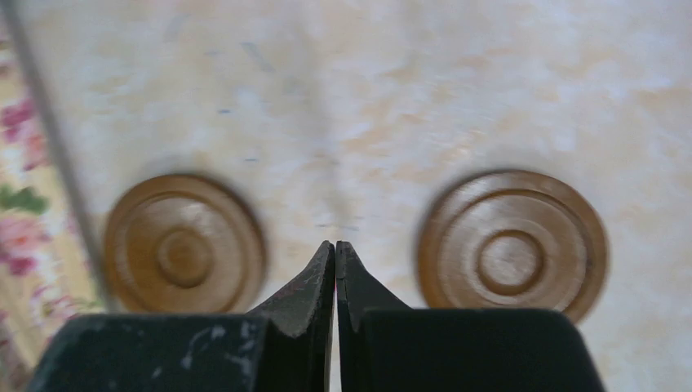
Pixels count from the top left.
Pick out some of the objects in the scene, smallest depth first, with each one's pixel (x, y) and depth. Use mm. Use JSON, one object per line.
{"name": "brown wooden saucer", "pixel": [510, 238], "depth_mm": 208}
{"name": "brown wooden saucer", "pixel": [174, 243], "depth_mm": 230}

